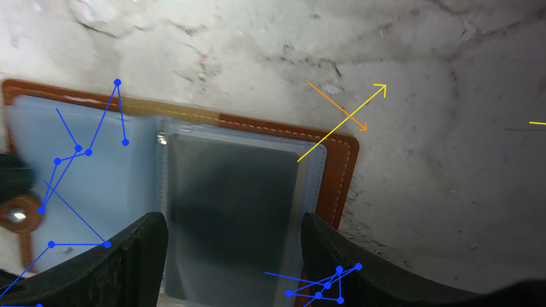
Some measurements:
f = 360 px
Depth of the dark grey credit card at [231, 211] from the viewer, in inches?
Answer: 6.2
